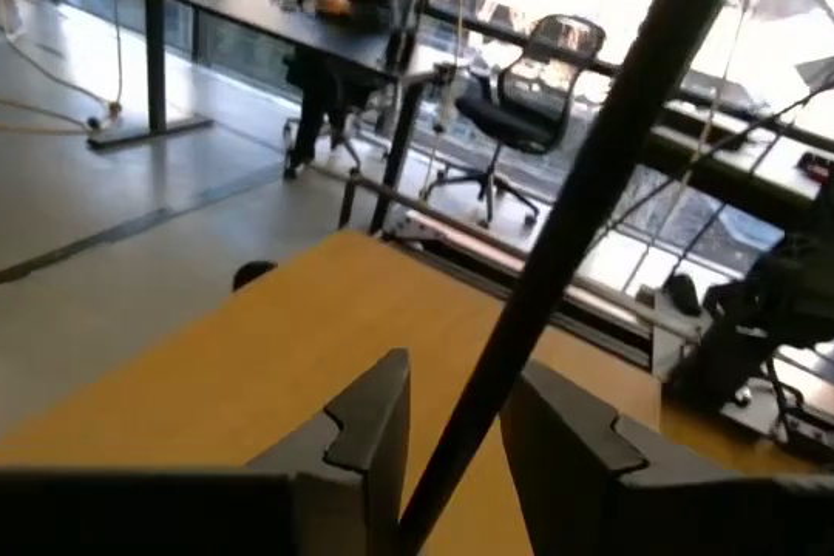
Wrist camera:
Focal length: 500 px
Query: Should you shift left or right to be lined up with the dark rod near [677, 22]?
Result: right
